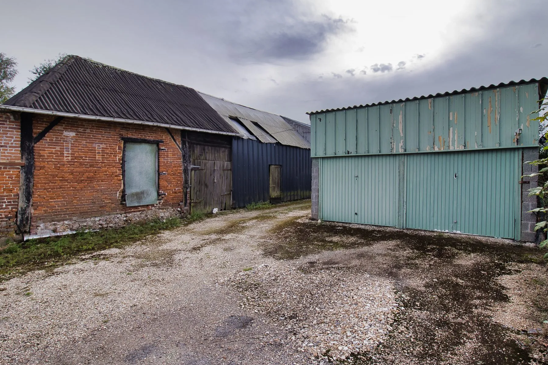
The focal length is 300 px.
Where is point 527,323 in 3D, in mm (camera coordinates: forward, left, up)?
(3144, -2722, -1508)

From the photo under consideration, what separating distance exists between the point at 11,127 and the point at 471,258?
1001cm

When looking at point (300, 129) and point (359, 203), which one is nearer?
point (359, 203)

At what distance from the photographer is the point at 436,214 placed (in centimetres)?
741

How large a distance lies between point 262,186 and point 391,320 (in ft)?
35.9

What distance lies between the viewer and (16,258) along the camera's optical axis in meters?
5.97

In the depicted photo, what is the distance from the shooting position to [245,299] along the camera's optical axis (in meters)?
3.88

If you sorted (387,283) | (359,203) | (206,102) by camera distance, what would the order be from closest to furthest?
1. (387,283)
2. (359,203)
3. (206,102)

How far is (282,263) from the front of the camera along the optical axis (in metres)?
5.33

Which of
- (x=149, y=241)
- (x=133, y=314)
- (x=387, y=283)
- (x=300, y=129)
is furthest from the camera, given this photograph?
(x=300, y=129)

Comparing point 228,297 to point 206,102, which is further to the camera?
point 206,102

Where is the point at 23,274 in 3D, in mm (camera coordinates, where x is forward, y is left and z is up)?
(5060, 4214, -1550)

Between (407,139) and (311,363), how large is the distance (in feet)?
21.8

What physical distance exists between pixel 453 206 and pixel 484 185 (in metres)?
0.81

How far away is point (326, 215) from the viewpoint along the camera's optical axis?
9.31 metres

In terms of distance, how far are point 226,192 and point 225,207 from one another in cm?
61

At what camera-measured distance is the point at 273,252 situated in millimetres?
6094

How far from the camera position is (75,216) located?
25.9ft

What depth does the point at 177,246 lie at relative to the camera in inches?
267

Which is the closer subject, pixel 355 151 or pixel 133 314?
pixel 133 314

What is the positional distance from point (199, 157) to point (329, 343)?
9.13 metres

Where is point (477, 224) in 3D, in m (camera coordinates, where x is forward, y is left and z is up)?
(6.85, -4.72, -0.98)

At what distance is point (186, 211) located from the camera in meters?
10.6
